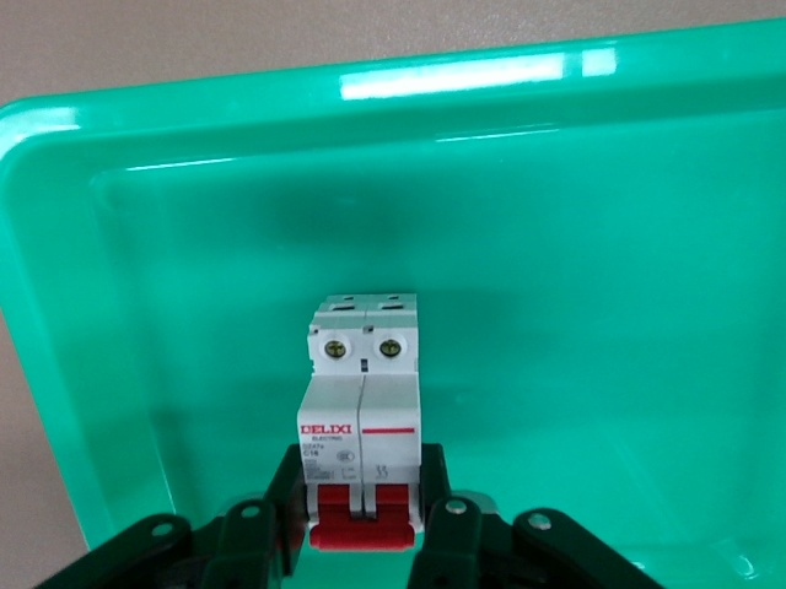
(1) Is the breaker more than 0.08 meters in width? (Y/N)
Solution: N
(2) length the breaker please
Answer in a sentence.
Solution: Judging from the image, the breaker is about 0.087 meters long.
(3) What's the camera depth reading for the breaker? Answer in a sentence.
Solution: The estimated depth of the breaker from the camera is 0.146 meters.
